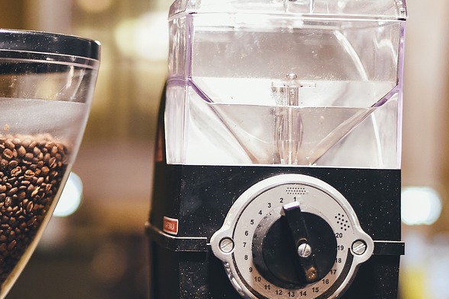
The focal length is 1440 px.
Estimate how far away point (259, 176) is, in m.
1.09
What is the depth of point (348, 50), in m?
1.14
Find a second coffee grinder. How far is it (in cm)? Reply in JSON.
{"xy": [275, 259], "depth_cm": 107.0}
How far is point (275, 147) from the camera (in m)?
1.12
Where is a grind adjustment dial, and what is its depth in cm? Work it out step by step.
Location: (292, 243)
Edges: (212, 249), (370, 238)
Span in the image = √((370 − 212)² + (249 − 238)²) = 158 px
Physical span ≈ 11.8 cm
Depth = focal length × physical span / span in the image = 1440 × 11.8 / 158 = 107.5 cm
